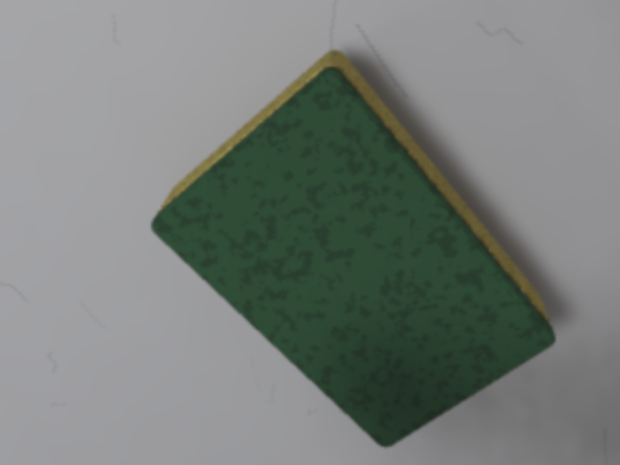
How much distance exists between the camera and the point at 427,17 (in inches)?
7.84

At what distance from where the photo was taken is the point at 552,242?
0.22 m

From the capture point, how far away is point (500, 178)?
0.21 m

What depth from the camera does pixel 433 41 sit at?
0.660 ft

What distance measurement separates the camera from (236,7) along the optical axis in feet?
0.66

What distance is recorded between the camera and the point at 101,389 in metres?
0.26

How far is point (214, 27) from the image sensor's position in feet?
0.67

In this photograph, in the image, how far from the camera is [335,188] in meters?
0.19

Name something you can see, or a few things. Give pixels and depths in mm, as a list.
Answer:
- sponge (355,256): 200 mm
